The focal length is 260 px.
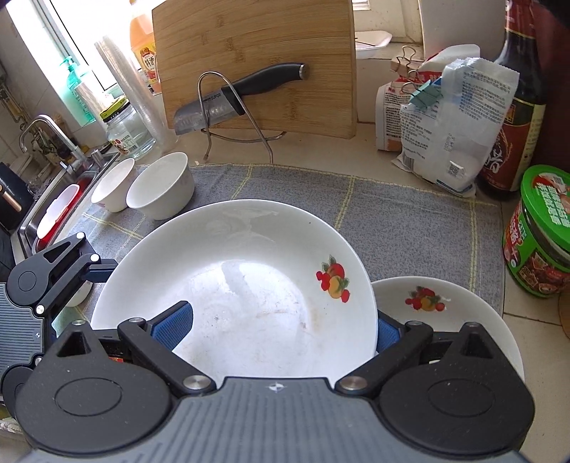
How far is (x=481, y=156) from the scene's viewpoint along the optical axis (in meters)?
0.186

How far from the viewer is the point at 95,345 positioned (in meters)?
0.066

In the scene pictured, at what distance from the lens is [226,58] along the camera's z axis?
0.291 metres

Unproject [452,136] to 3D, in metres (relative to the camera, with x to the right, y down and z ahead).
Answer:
(0.173, -0.105, 0.201)

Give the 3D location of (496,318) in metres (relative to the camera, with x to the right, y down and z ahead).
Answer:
(0.149, 0.051, 0.127)

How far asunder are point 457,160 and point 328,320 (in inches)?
8.31

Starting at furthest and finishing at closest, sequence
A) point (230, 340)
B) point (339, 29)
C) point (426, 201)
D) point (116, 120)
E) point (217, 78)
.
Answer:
1. point (116, 120)
2. point (217, 78)
3. point (426, 201)
4. point (339, 29)
5. point (230, 340)

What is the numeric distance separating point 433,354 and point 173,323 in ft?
0.351

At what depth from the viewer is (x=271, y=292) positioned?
0.157 meters

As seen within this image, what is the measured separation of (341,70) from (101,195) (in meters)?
0.458

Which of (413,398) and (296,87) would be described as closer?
(413,398)

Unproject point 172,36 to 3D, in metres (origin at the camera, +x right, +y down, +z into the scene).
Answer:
(-0.170, -0.342, 0.311)

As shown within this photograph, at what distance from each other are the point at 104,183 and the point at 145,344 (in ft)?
1.637

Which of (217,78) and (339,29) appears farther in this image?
(217,78)

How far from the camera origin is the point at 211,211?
172mm

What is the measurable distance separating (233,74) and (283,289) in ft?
0.976

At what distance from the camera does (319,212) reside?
0.289 metres

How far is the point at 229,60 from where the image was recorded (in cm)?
29.0

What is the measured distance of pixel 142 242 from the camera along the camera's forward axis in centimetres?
16.7

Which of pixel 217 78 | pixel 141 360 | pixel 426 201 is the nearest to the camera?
pixel 141 360

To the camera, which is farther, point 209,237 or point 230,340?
point 209,237

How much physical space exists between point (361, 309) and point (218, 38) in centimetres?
37.0

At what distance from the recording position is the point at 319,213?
288mm
